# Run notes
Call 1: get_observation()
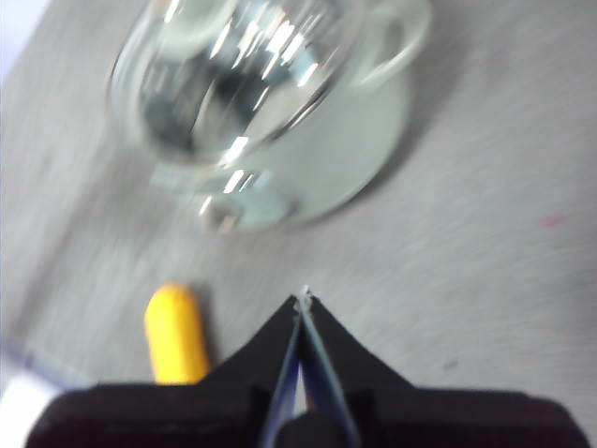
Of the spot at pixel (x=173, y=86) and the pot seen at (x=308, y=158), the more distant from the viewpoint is the spot at pixel (x=173, y=86).
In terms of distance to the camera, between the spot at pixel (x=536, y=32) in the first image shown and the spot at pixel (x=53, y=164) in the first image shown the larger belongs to the spot at pixel (x=53, y=164) in the first image shown.
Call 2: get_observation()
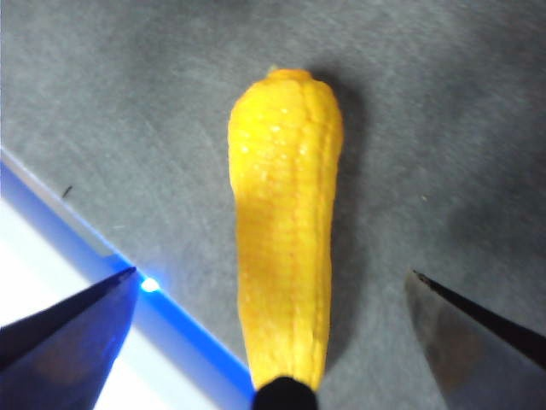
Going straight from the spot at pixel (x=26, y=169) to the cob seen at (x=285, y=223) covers sixteen centimetres.
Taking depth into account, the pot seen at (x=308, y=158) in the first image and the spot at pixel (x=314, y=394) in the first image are twenty-two centimetres apart.
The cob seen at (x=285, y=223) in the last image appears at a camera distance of thirteen centimetres.
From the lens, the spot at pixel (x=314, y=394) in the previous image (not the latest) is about eleven centimetres away.
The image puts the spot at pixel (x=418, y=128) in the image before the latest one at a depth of thirty-nine centimetres.
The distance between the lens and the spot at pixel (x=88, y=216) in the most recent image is twenty centimetres.
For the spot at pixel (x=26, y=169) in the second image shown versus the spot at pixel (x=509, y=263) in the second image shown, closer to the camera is the spot at pixel (x=509, y=263) in the second image shown.
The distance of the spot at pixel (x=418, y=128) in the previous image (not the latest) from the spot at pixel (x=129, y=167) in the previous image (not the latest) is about thirty-seven centimetres.
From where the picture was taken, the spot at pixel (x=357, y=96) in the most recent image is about sixteen centimetres away.
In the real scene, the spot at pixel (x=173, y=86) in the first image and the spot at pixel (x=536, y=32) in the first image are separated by thirty-four centimetres, point to point.
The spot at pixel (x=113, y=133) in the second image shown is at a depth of nineteen centimetres.
